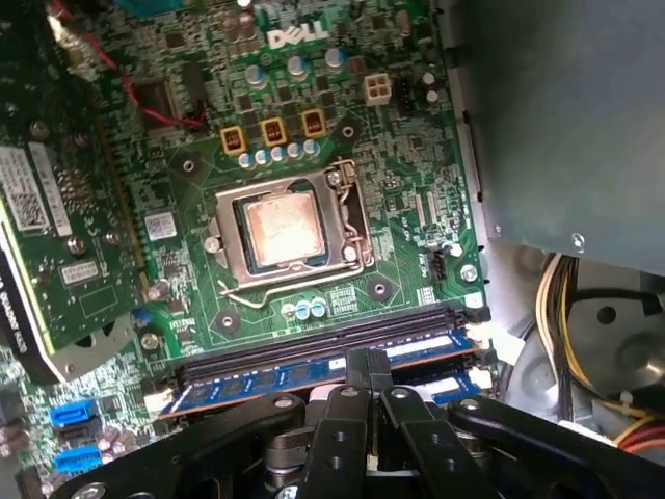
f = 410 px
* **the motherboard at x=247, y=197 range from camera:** 18.8 cm
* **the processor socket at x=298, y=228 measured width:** 7.0 cm
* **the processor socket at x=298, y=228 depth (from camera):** 18.9 cm
